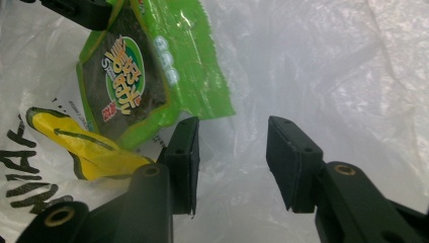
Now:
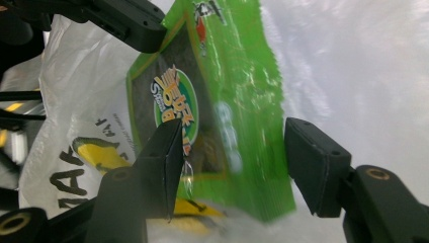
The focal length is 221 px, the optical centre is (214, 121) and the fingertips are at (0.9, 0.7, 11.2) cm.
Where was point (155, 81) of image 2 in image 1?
[105, 56]
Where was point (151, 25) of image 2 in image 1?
[98, 2]
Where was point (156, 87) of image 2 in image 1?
[106, 61]
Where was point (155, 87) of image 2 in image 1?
[106, 61]
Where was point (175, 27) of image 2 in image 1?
[119, 2]
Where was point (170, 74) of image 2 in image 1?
[118, 44]
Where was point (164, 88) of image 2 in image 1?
[114, 59]
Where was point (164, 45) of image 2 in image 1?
[111, 21]
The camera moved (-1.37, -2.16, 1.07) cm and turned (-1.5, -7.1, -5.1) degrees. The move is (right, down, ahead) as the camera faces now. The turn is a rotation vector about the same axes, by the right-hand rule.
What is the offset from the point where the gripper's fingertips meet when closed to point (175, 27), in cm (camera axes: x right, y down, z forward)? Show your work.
Match in image 1: (119, 2)
Lens distortion: small
Corrected for the turn = (119, 2) rotated by (1.5, 7.1, 5.1) degrees = (159, -7)
Disparity in y = -7 - 27 = -34 px
Pixels from centre = -7 - 121 = -128 px
Depth = (focal length * move down - pixels from centre * move ahead) / disparity = (221 * (-2.16) - (-128) * 1.07) / (-34) = (-477.36 - (-136.96)) / (-34) = -340.4 / (-34) = 10.0 cm
Right of the camera = (x - centre x) * depth / focal length = (175 - 214) * 10.0 / 221 = -1.8 cm
Down from the camera = (y - centre y) * depth / focal length = (27 - 121) * 10.0 / 221 = -4.3 cm
From the fingertips = (right, down, depth) - fingertips = (-1.8, -4.3, 10.0) - (0.9, 0.7, 11.2) = (-2.7, -5.0, -1.2) cm
Is that point where the fingertips would close? no
